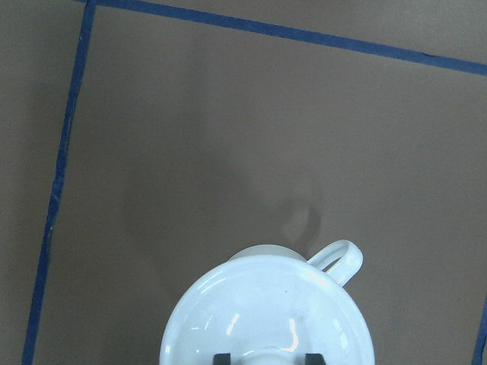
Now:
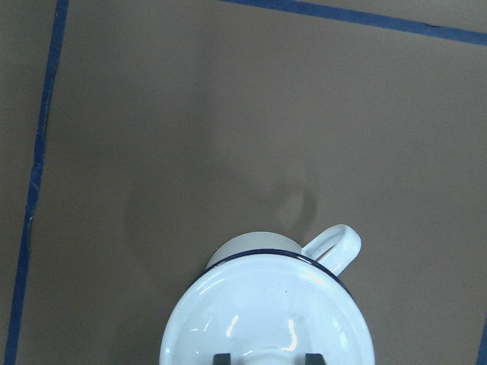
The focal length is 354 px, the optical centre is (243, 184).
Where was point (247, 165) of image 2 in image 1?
[256, 181]
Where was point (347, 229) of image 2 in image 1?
[350, 244]
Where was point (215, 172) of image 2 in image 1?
[226, 187]
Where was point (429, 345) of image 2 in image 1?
[426, 355]
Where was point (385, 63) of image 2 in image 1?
[386, 89]
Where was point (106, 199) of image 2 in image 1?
[123, 211]
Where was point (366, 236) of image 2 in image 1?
[367, 251]
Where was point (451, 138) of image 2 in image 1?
[448, 160]
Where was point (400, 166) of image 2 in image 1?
[400, 185]
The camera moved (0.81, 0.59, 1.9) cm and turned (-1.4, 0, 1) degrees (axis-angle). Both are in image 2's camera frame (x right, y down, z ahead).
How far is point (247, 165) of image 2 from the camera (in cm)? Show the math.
Same point in image 1: (256, 181)
Lens distortion: small
Corrected for the turn = (256, 181) rotated by (1.4, 0, -1) degrees = (256, 172)
Shift in x = 256 - 247 = 9 px, too small to triangulate
Depth by eye ≈ 29.2 cm
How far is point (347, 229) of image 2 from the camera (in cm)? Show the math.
Same point in image 1: (350, 244)
Lens distortion: small
Corrected for the turn = (350, 244) rotated by (1.4, 0, -1) degrees = (351, 233)
Shift in x = 351 - 347 = 4 px, too small to triangulate
Depth by eye ≈ 23.3 cm
